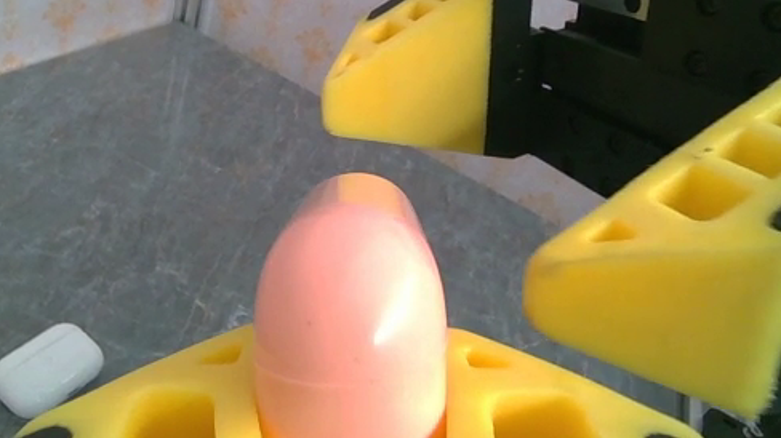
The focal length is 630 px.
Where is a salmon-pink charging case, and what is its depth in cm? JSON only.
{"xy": [349, 323], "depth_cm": 6.1}
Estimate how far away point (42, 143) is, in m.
0.575
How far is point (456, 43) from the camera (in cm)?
18.4
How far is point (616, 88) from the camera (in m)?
0.179
